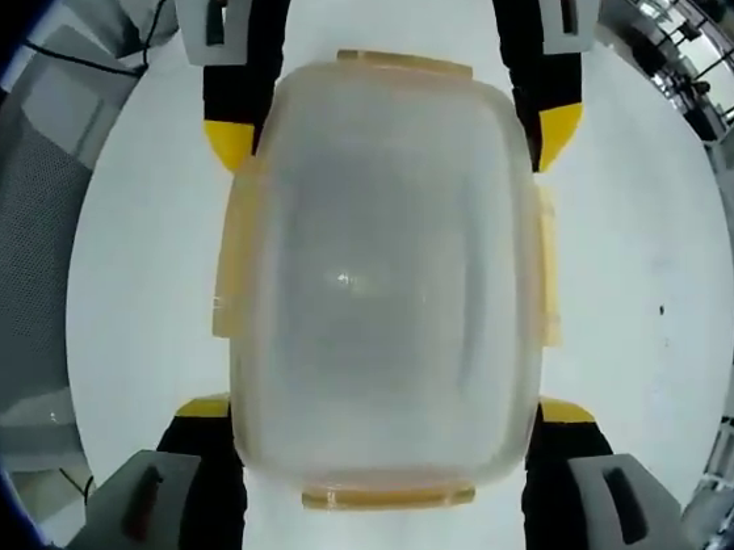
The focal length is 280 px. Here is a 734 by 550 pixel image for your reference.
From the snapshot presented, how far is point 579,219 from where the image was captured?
0.168m

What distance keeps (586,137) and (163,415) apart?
1.390ft

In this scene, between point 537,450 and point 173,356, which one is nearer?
point 537,450

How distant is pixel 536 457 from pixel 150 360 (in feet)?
0.708

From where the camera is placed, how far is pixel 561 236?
0.541 ft

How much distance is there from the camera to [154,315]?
14.6cm

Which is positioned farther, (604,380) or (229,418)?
(604,380)

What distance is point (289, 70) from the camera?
0.567ft

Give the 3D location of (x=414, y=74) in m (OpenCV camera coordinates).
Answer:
(0.021, -0.095, 0.106)

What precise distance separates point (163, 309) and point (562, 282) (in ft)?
0.889

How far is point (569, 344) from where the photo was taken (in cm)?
15.5

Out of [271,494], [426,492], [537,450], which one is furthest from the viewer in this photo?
[271,494]

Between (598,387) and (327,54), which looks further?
(327,54)

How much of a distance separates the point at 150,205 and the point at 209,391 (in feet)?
0.454

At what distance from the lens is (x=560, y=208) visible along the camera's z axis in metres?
0.168

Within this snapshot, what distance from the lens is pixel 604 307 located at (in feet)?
0.525

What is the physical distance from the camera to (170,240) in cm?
15.2

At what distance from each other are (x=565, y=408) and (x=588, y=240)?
15.8 centimetres

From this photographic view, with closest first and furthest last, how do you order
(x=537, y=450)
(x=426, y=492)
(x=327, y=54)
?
(x=537, y=450), (x=426, y=492), (x=327, y=54)

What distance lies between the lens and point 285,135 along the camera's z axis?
106 mm

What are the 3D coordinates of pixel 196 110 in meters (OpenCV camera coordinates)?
(-0.141, -0.133, 0.167)

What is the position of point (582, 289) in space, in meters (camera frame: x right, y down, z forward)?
(0.158, 0.010, 0.161)
